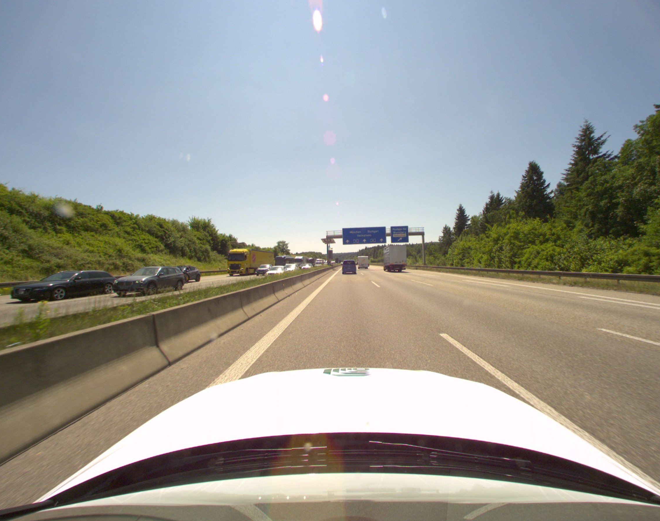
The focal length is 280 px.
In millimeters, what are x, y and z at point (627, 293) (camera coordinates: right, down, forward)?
(12161, 1323, 10989)

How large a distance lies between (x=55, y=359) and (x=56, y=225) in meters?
39.1

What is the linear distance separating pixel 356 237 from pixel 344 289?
45.3 m

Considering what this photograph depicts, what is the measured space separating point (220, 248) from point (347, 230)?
29.4m

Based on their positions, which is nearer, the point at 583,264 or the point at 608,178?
the point at 583,264

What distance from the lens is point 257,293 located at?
929 centimetres

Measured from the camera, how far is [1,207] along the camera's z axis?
1048 inches

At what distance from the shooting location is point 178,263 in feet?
146

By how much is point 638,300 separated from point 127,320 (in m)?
14.2

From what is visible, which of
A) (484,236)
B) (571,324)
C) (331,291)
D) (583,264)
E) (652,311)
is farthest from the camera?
(484,236)

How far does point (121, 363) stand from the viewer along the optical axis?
12.1 feet

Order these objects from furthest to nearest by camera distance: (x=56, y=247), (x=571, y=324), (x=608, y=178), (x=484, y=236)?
1. (x=608, y=178)
2. (x=484, y=236)
3. (x=56, y=247)
4. (x=571, y=324)

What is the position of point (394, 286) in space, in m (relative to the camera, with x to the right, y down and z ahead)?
(3.85, 1.54, 16.54)

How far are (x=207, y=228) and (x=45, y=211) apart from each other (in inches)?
1212

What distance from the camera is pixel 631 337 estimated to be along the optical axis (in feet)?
16.3

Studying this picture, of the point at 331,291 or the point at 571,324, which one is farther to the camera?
the point at 331,291

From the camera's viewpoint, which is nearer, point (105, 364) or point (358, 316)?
point (105, 364)

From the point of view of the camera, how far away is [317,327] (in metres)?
6.49

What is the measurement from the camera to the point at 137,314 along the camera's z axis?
4.44 meters

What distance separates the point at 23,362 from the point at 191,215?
64839mm

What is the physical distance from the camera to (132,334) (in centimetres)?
394

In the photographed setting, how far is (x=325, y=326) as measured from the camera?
261 inches

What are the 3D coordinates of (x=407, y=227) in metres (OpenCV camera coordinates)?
(16.55, -6.80, 59.18)
